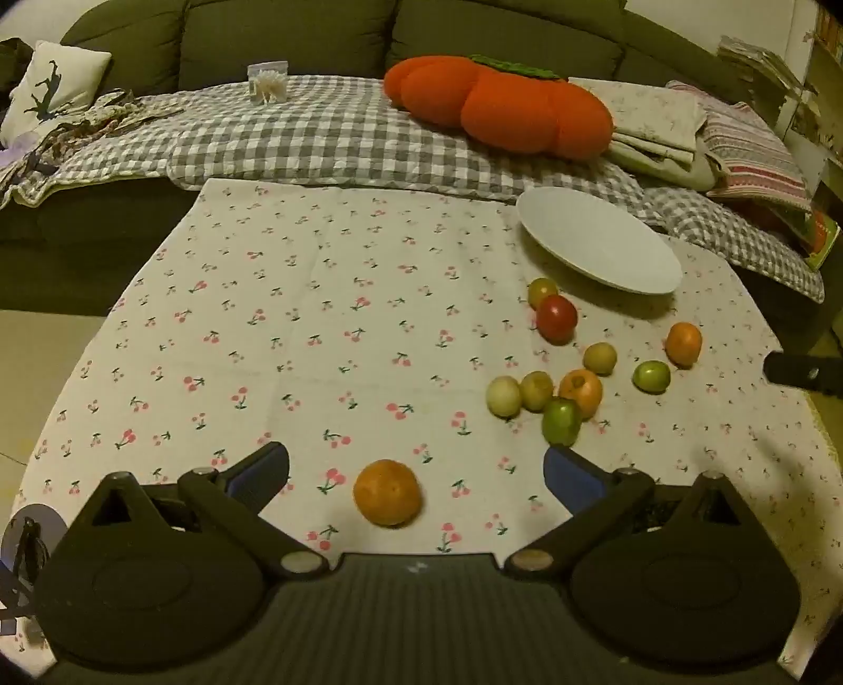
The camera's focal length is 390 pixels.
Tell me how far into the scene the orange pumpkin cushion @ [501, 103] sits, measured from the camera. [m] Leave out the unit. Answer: 0.410
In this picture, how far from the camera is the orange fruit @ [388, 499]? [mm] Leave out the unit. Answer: 197
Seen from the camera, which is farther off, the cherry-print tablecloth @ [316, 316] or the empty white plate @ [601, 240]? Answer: empty white plate
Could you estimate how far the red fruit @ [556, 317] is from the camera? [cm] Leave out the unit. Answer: 31.1
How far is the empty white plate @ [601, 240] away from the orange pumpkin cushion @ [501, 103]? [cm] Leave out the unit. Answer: 21.5
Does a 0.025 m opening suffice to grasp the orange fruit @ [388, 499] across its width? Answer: Nope.
